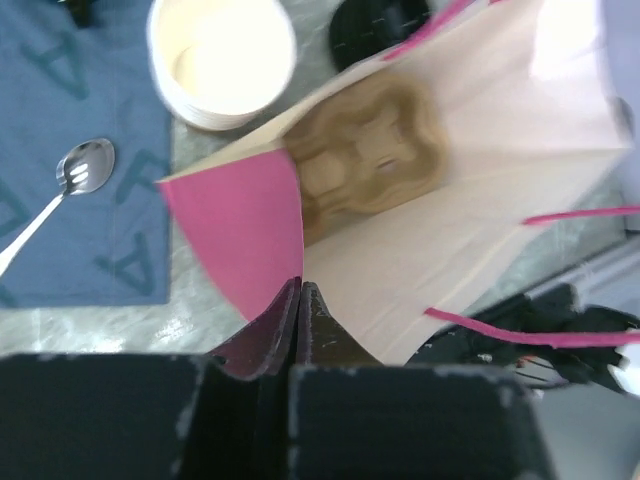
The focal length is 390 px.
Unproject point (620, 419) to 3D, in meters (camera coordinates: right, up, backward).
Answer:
(0.498, -0.292, -0.640)

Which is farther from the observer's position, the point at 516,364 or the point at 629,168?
the point at 629,168

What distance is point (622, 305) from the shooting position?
627 mm

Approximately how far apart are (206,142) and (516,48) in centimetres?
28.0

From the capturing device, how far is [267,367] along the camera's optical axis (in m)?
0.07

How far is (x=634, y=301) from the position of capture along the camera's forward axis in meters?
0.64

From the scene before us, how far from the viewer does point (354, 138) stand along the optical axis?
0.34 meters

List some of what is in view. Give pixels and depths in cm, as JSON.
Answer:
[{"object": "brown cup carrier", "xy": [365, 155], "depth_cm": 34.1}, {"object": "spoon", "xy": [75, 175], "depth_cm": 34.3}]

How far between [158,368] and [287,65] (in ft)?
0.85

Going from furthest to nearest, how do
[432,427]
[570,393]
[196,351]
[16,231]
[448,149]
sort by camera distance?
[570,393]
[196,351]
[16,231]
[448,149]
[432,427]

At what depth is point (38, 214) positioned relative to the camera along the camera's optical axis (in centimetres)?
34.1

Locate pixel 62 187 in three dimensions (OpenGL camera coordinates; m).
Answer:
(-0.228, 0.049, -0.345)

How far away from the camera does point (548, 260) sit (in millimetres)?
564

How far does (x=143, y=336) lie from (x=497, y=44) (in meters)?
0.38

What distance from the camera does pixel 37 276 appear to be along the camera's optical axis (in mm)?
344

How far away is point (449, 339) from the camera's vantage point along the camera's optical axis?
0.51m

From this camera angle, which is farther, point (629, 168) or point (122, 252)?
point (629, 168)

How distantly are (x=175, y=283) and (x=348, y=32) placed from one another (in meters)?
0.30
